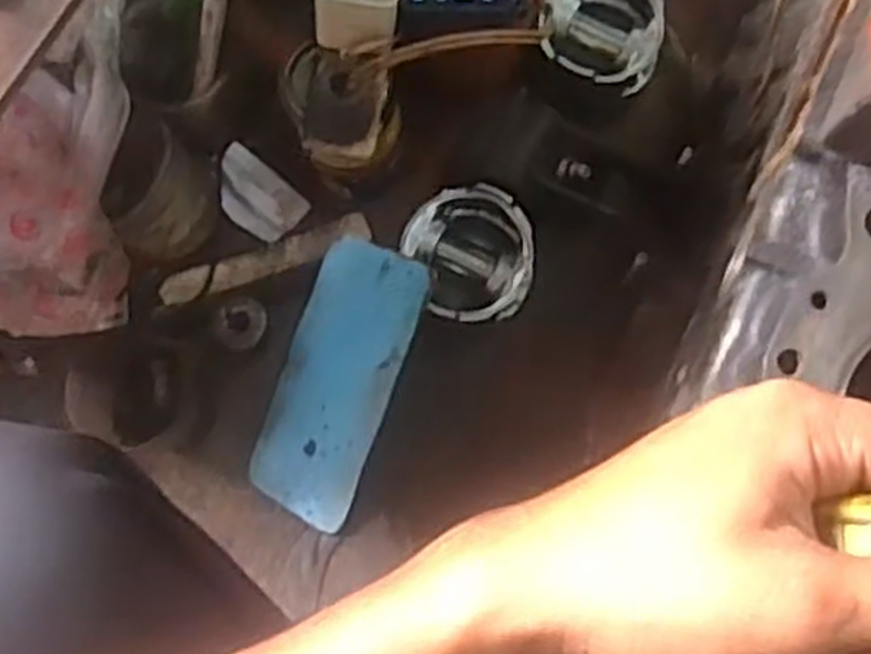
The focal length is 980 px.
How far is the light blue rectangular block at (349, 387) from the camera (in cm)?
68.2
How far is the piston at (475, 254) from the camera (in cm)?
70.0
